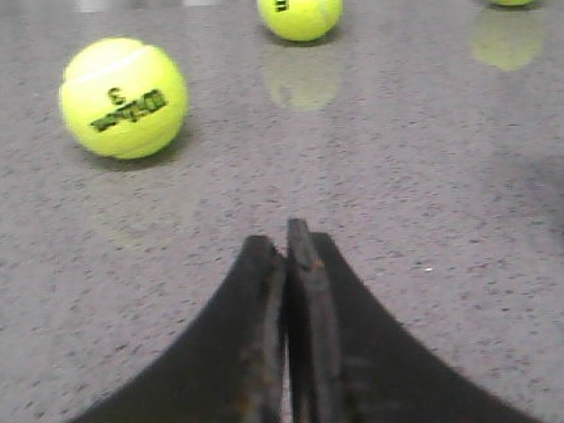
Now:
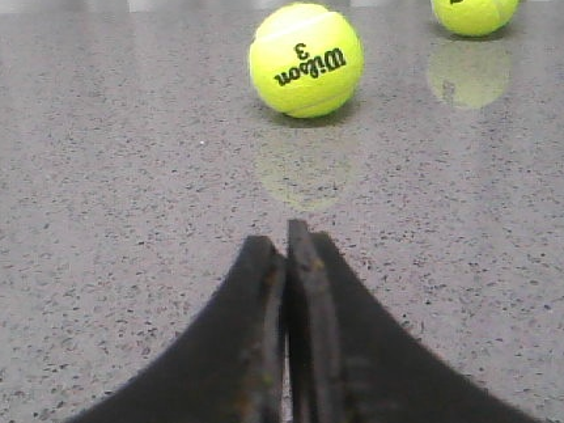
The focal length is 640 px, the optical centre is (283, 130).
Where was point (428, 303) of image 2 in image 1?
hidden
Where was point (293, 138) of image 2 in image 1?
[120, 184]
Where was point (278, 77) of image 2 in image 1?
[94, 124]
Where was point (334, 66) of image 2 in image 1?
[154, 108]
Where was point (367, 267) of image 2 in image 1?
hidden
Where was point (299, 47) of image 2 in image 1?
[112, 92]
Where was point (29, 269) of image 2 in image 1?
out of view
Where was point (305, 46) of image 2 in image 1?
[119, 90]
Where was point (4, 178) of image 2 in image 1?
out of view
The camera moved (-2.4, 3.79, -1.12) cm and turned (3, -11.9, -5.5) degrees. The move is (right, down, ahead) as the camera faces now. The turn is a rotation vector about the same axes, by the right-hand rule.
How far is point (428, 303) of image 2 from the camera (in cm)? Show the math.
In image 1: hidden, so can't triangulate
Depth by eye ≈ 23.0 cm
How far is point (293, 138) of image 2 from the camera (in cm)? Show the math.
In image 1: (120, 184)
Lens distortion: small
With the camera's turn undone = (120, 184) rotated by (-3, 11.9, 5.5) degrees = (250, 207)
Shift in y = 207 − 138 = 69 px
Pixels from centre = 207 − 130 = 77 px
Depth = (focal length × move down − pixels from centre × move ahead) / shift = (640 × 3.79 − 77 × (-1.12)) / 69 = (2425.6 − (-86.24)) / 69 = 2511.84 / 69 = 36.4 cm
